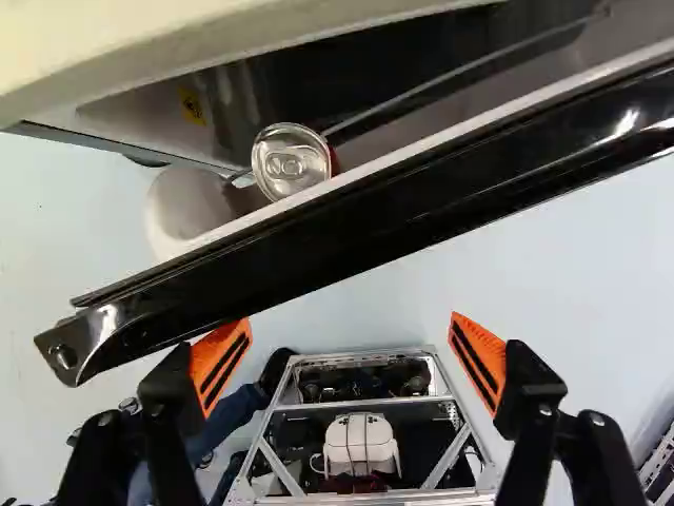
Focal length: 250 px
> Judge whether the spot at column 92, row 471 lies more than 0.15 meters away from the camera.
no
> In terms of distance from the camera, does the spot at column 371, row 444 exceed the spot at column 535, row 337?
no
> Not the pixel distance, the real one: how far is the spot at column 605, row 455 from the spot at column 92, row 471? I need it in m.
0.179 meters
